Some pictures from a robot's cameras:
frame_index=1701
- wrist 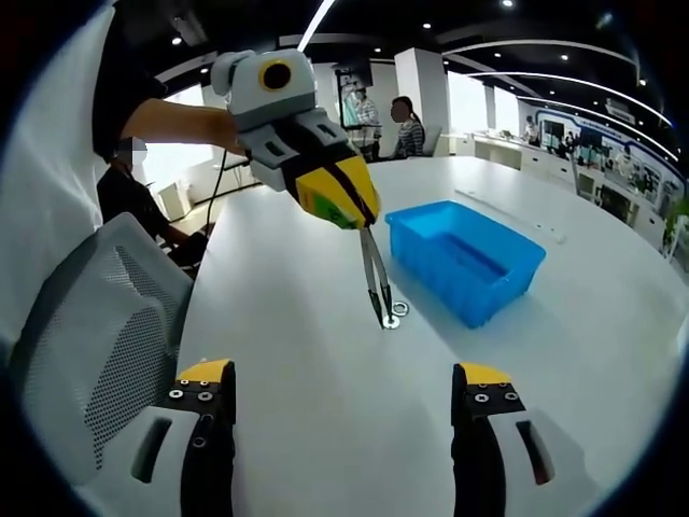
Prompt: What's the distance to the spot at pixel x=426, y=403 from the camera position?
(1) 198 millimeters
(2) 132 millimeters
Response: 2

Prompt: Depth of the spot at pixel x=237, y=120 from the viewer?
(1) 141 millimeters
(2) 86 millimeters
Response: 1

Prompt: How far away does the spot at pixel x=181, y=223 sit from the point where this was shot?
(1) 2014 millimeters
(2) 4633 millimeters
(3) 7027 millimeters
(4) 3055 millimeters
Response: 4

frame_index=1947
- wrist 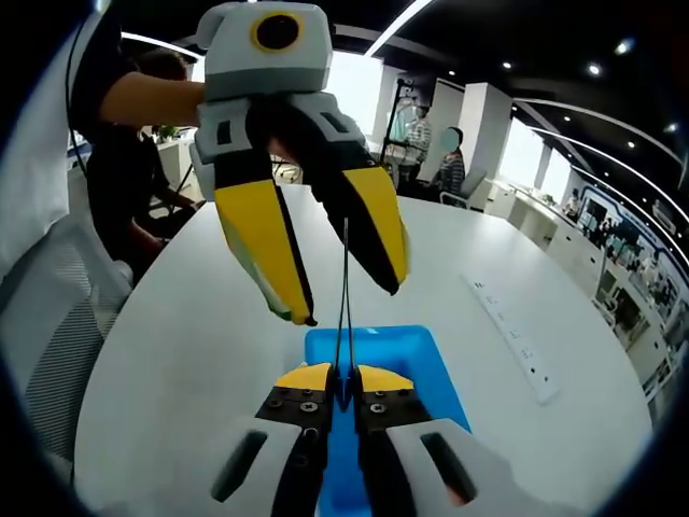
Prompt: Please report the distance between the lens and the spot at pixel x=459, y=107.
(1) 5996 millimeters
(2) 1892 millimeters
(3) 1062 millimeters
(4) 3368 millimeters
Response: 4

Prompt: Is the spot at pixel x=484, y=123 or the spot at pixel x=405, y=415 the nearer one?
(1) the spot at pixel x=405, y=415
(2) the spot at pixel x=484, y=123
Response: 1

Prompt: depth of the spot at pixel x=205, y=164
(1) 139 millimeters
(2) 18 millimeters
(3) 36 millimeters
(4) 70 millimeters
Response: 4

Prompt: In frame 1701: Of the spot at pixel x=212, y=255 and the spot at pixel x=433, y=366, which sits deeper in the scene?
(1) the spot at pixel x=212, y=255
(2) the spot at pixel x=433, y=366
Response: 1

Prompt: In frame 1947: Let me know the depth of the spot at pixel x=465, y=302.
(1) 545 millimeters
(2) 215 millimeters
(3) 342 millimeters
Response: 3

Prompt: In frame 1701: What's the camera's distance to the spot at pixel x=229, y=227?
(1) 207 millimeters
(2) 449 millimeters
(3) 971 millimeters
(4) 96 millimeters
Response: 2

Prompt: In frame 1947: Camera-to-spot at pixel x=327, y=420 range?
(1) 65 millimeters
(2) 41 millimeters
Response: 1

